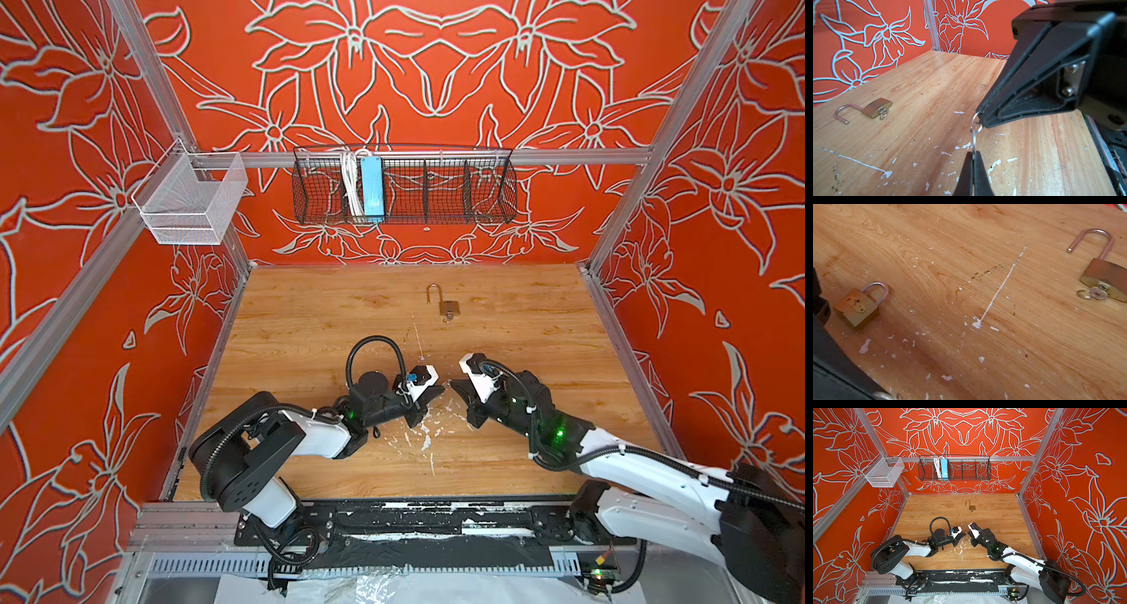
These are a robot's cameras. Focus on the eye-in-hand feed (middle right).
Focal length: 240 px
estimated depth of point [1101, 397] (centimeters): 27.9
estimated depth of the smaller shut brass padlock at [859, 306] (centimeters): 28.2
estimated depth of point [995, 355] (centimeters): 28.9
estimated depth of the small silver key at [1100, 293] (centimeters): 35.4
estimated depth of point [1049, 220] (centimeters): 46.2
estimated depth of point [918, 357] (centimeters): 27.2
